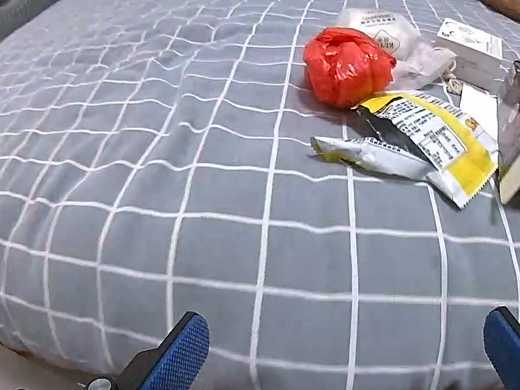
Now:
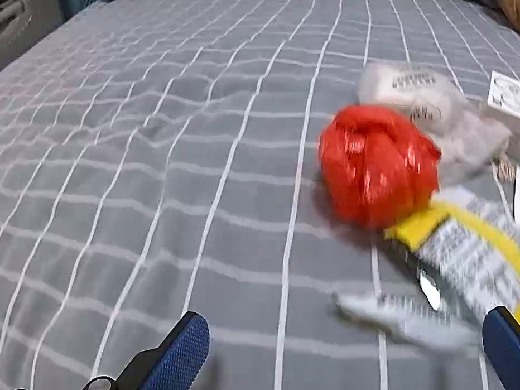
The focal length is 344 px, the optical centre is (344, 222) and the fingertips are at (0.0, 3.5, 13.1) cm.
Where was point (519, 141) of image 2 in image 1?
[465, 66]
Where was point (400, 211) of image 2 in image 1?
[363, 92]
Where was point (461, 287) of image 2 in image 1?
[409, 134]
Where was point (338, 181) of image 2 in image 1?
[317, 74]
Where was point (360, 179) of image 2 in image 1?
[334, 69]
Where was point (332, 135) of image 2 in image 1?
[313, 45]
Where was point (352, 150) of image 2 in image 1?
[328, 54]
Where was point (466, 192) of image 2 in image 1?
[417, 91]
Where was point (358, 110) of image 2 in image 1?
[333, 29]
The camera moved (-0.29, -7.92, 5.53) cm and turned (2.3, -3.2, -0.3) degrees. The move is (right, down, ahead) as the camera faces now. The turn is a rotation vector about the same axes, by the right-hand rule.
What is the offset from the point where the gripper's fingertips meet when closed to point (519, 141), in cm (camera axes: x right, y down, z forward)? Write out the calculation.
Match in image 1: (465, 66)
Lens distortion: too large to triangulate
Depth ≈ 24.7 cm
Right of the camera ≈ 14.1 cm
Down from the camera ≈ -6.5 cm
Offset = (right, down, depth) − fingertips = (14.1, -6.5, 24.7) − (0.0, 3.5, 13.1) = (14.1, -10.0, 11.6) cm
Would the fingertips close on that exact spot? no
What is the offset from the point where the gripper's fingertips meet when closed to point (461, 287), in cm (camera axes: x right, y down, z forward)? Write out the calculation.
Match in image 1: (409, 134)
Lens distortion: small
With the camera's turn undone = (409, 134) rotated by (-2.3, 3.2, 0.3) degrees = (429, 148)
Parallax in y = 148 − 287 = -139 px
Pixels from centre = 148 − 222 = -74 px
Depth = (focal length × move down − pixels from centre × move ahead) / parallax = (344 × (-7.92) − (-74) × 5.53) / (-139) = (-2724.48 − (-409.22)) / (-139) = -2315.26 / (-139) = 16.7 cm
Right of the camera ≈ 6.0 cm
Down from the camera ≈ 3.3 cm
Offset = (right, down, depth) − fingertips = (6.0, 3.3, 16.7) − (0.0, 3.5, 13.1) = (6.0, -0.2, 3.6) cm
Would the fingertips close on that exact spot? no
